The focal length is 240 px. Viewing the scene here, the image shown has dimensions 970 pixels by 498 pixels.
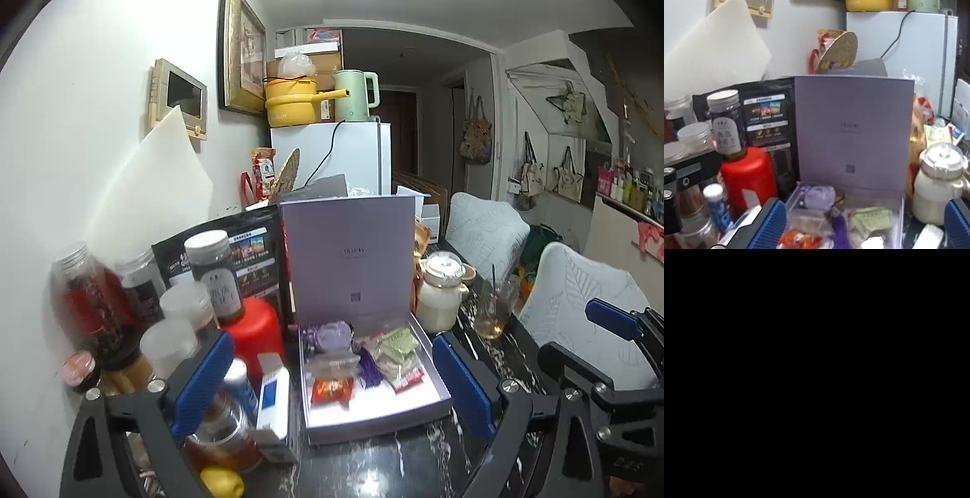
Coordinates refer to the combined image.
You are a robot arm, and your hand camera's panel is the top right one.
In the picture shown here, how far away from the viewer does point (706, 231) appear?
0.329m

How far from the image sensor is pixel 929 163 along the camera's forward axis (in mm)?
393

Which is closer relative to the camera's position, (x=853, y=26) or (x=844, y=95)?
(x=844, y=95)

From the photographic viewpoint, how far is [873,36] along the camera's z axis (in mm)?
1034

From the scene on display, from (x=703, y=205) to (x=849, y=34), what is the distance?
2.020ft

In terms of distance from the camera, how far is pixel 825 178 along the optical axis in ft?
1.641

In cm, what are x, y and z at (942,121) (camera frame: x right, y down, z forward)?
(47.1, -1.6, 83.6)

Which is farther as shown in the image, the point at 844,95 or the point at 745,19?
the point at 745,19

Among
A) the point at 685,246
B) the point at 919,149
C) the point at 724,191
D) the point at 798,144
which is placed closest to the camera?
the point at 685,246

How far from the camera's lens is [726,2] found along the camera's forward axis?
0.529 meters

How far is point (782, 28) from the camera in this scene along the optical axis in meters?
0.799

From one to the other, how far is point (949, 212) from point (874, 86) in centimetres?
32.9

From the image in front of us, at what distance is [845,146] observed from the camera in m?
0.463

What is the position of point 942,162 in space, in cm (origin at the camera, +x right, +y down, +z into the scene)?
(21.2, 6.6, 37.2)

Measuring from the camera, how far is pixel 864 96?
16.63 inches

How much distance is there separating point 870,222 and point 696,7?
595 mm

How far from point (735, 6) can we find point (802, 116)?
1.169ft
